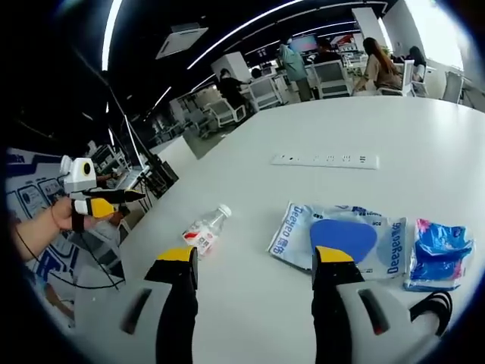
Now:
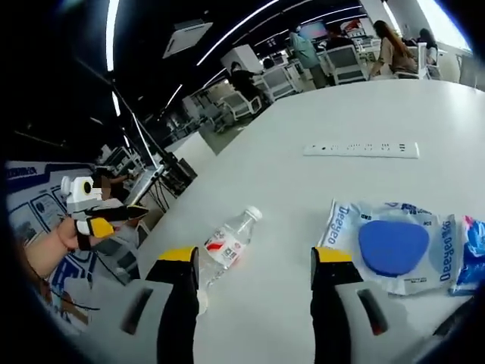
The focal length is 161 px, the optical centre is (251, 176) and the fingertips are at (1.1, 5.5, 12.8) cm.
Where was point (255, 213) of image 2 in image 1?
[226, 210]
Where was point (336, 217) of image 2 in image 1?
[291, 214]
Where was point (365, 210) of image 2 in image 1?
[317, 210]
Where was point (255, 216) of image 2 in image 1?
[225, 213]
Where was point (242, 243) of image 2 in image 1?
[213, 234]
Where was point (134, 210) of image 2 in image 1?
[131, 194]
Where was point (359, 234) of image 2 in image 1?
[310, 230]
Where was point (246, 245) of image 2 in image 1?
[217, 236]
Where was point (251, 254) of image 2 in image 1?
[221, 245]
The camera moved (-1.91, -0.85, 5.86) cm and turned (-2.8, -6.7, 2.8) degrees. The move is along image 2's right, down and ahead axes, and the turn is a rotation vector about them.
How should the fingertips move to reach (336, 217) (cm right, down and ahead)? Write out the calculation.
In image 1: (291, 214)
Lens distortion: too large to triangulate
Depth by eye ≈ 19.9 cm
Right of the camera ≈ 12.0 cm
Down from the camera ≈ 5.8 cm
Offset = (right, down, depth) − fingertips = (12.0, 5.8, 19.9) − (1.1, 5.5, 12.8) = (10.9, 0.3, 7.1) cm
Would closing now pinch that exact spot? no
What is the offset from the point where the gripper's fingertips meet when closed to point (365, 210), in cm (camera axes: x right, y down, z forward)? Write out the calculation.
In image 1: (317, 210)
Lens distortion: too large to triangulate
Depth by eye ≈ 18.7 cm
Right of the camera ≈ 16.6 cm
Down from the camera ≈ 5.0 cm
Offset = (right, down, depth) − fingertips = (16.6, 5.0, 18.7) − (1.1, 5.5, 12.8) = (15.5, -0.5, 5.9) cm
Would closing now pinch that exact spot? no
